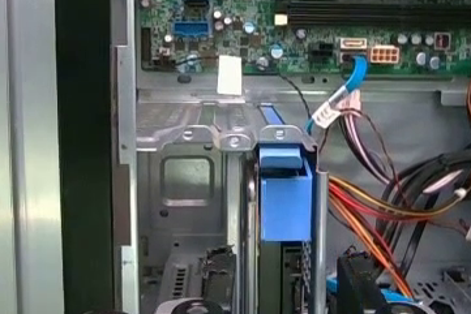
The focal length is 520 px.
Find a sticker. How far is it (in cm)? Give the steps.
Pixel: (228, 82)
Edges: (229, 56), (229, 94)
Span in pixels = 94 - 56 = 38 px
Real span ≈ 2.2 cm
Depth = focal length * real span / span in pixels = 520 * 2.2 / 38 = 30.1 cm
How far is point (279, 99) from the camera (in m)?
0.347
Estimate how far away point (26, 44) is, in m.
0.348
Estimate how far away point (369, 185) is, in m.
0.357
